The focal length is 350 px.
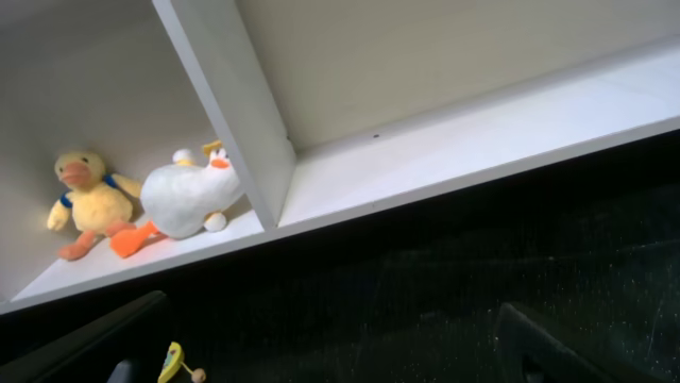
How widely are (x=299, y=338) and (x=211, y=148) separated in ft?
0.640

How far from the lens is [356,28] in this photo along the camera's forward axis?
1.267 feet

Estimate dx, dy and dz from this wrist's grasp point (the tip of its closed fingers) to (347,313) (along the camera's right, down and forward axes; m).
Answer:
(0.006, 0.074, 0.205)

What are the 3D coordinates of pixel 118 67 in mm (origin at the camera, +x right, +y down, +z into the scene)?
(-255, -147, 395)

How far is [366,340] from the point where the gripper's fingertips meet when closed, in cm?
19.7

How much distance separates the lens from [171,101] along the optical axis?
426 millimetres

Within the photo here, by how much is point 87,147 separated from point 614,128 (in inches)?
21.96

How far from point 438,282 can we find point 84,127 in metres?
0.448

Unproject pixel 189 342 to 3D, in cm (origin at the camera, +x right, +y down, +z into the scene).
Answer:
(-14.8, 14.4, 33.8)

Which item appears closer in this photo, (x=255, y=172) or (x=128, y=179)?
(x=255, y=172)

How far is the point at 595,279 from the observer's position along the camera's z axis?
254 millimetres

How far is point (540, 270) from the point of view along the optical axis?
0.275 m

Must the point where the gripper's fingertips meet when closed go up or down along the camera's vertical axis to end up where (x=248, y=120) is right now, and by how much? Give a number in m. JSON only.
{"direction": "up", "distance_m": 0.095}

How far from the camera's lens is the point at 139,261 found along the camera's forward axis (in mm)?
333

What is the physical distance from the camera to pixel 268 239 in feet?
1.027

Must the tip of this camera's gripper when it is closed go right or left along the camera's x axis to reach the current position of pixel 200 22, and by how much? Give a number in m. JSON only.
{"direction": "left", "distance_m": 0.109}

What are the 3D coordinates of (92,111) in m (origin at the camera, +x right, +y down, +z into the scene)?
(-0.299, -0.101, 0.415)

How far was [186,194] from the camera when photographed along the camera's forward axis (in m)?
0.322

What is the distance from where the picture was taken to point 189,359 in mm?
319

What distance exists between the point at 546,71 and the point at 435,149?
202mm

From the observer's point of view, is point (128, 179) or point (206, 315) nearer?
point (206, 315)

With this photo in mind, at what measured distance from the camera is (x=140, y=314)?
8.0 cm

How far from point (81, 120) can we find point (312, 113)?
0.283 meters

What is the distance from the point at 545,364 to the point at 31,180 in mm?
528

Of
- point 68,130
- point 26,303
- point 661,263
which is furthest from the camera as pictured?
point 68,130

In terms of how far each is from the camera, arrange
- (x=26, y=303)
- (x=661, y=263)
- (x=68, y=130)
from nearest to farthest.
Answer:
1. (x=661, y=263)
2. (x=26, y=303)
3. (x=68, y=130)

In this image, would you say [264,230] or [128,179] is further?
[128,179]
